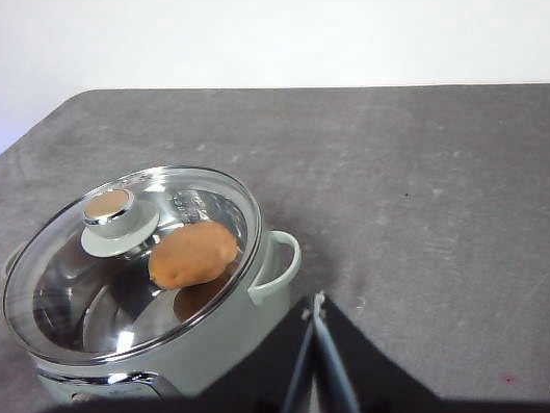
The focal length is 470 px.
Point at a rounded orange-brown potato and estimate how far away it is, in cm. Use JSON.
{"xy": [194, 254], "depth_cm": 46.5}
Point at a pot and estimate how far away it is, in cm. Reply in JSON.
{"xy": [104, 333], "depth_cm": 49.5}
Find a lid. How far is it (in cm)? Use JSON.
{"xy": [83, 304], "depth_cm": 48.8}
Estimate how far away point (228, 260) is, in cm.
49.1
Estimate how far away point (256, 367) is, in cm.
8.8
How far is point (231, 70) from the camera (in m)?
0.900
